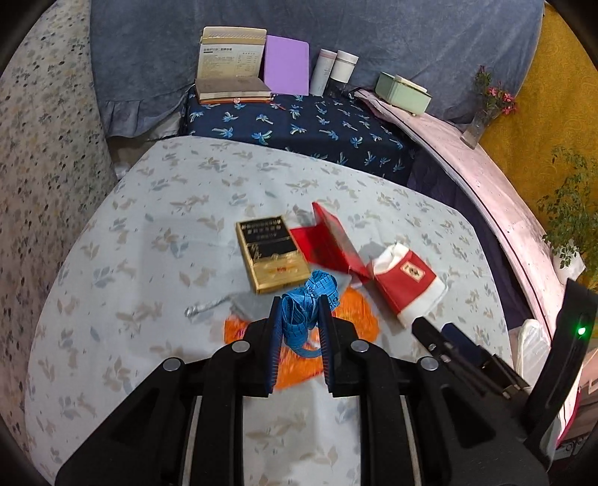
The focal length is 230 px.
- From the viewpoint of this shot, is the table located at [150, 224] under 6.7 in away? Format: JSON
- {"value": false}
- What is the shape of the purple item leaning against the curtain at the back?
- Roughly rectangular
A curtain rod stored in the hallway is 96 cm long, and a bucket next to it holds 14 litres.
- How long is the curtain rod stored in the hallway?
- 96 cm
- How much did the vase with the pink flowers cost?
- I can't tell its price from the photo.
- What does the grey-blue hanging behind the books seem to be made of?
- It seems to be made of fabric.
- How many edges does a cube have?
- A cube has twelve edges.
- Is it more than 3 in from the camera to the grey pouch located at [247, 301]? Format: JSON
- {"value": true}
